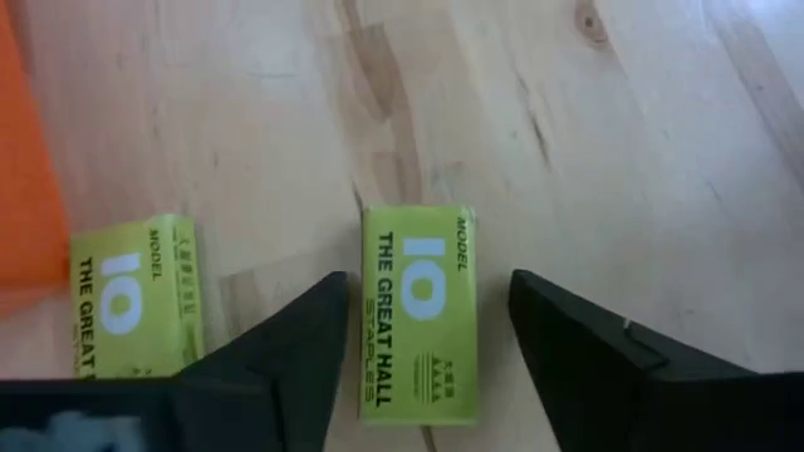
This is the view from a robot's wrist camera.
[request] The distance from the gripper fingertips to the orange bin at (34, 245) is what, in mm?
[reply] 102
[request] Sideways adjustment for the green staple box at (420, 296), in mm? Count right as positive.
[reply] -6
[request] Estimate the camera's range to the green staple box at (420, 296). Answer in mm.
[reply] 97
